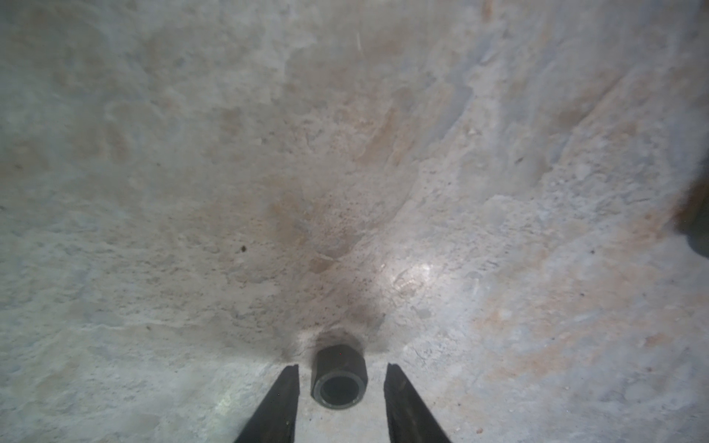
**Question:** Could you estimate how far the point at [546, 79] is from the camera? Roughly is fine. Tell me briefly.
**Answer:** Depth: 0.07 m.

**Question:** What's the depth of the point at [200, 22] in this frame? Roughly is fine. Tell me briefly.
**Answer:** 0.06 m or so.

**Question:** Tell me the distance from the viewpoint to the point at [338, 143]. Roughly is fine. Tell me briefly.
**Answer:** Maybe 0.08 m.

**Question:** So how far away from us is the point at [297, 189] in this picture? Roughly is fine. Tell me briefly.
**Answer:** 0.08 m.

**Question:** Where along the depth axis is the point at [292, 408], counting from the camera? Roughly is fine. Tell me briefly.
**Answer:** 0.08 m.

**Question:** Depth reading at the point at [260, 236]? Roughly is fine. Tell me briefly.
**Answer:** About 0.08 m from the camera.

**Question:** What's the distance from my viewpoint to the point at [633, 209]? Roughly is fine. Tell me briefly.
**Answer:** Close to 0.09 m.

